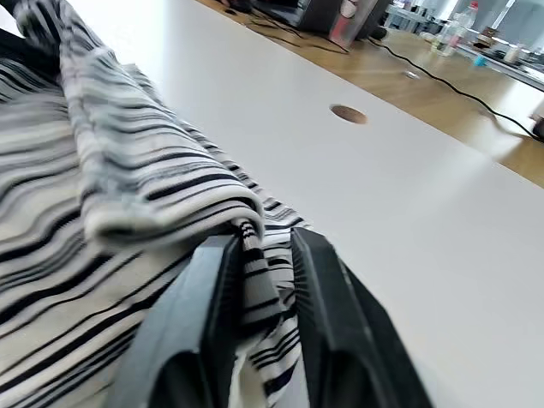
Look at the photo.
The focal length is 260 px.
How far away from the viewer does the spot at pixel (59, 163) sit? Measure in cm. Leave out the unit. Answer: 13.3
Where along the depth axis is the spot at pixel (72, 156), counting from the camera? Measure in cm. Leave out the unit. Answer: 13.9
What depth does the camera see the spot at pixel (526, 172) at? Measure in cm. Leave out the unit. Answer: 34.7
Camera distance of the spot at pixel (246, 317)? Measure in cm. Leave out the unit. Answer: 8.5
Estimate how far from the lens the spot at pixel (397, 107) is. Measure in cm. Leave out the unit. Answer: 41.5
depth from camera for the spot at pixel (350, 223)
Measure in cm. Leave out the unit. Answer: 17.3
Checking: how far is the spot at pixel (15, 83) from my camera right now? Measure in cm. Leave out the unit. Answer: 16.1
